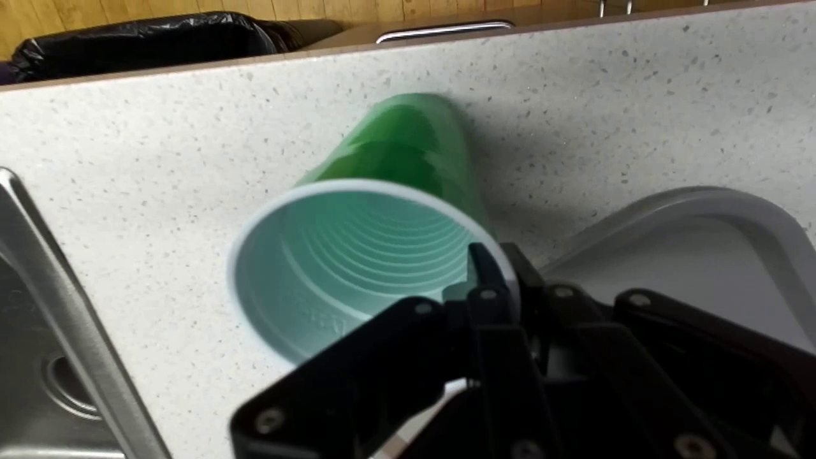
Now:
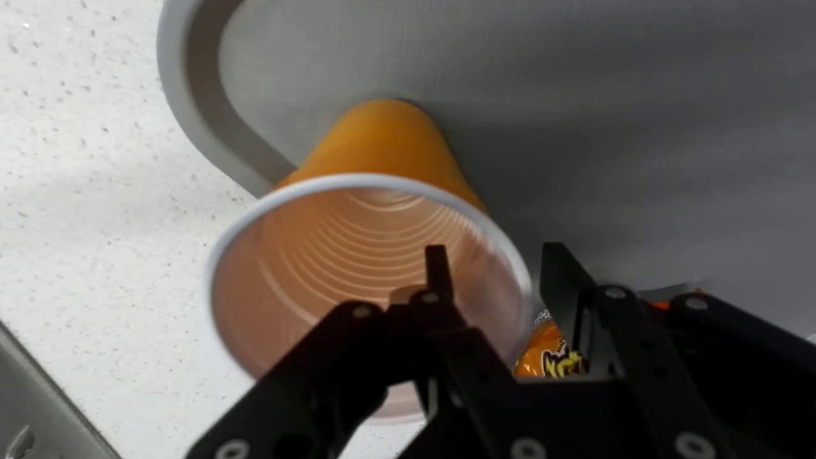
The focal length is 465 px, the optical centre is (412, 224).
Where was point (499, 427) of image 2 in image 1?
on the gripper
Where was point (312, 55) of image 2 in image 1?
hidden
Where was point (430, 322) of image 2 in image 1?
on the gripper
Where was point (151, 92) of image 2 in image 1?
hidden
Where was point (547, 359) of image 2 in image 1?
out of view
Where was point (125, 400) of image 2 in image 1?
out of view
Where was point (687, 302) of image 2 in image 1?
on the gripper
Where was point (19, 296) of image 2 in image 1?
out of view
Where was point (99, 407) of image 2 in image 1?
out of view
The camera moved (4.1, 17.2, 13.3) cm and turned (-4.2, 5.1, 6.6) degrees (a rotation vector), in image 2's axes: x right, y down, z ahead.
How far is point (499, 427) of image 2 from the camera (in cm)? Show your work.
Match in image 1: it moves with the camera, so can't triangulate
Depth by eye ≈ 7.4 cm
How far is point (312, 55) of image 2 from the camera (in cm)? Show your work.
Match in image 1: hidden, so can't triangulate
Depth by eye ≈ 20.6 cm
